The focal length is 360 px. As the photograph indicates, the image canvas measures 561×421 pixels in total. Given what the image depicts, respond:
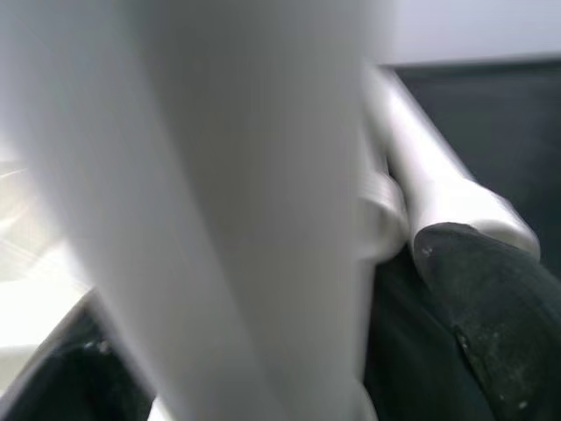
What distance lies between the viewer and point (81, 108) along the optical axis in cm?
6.7

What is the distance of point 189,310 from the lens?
6.6cm

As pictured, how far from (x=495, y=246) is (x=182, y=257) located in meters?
0.068

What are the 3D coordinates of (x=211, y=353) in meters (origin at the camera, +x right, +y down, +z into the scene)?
(-0.014, 0.030, 0.071)

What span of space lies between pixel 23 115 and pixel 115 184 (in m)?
0.085

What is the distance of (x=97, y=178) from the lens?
2.75 inches

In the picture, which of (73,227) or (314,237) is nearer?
(314,237)

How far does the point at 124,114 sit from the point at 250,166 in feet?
0.066

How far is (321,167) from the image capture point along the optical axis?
0.076 m

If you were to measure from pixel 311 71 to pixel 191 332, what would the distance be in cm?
6.0

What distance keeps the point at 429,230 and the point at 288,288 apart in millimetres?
56

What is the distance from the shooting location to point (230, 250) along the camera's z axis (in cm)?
6.5

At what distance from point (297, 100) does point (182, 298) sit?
0.143 feet

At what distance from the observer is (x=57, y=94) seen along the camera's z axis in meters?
0.082

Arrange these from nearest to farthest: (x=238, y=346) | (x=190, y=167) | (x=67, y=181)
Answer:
(x=190, y=167) → (x=238, y=346) → (x=67, y=181)

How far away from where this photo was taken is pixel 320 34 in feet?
0.290

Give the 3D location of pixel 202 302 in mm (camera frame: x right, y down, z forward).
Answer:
(-14, 18, 65)

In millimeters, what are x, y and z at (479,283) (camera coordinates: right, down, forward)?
(38, 15, 68)

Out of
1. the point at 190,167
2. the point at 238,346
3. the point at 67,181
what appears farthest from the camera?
the point at 67,181

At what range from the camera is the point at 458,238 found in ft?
0.269

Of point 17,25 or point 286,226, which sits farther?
point 17,25

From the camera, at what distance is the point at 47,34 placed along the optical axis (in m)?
0.076

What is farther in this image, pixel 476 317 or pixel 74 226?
pixel 74 226
